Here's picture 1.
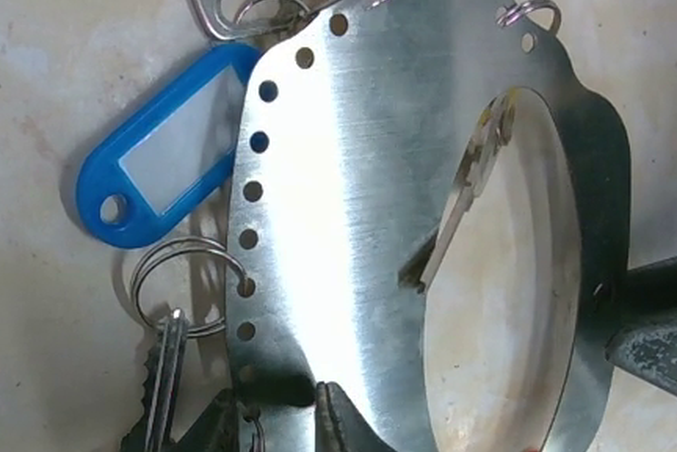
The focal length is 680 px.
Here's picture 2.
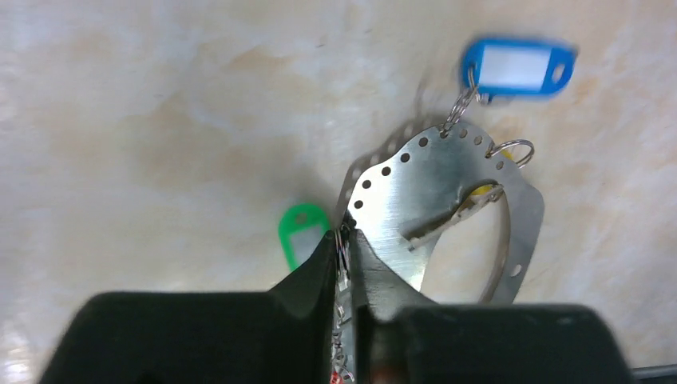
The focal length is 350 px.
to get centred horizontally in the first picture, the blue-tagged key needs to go right.
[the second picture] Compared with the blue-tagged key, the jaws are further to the left in the image.
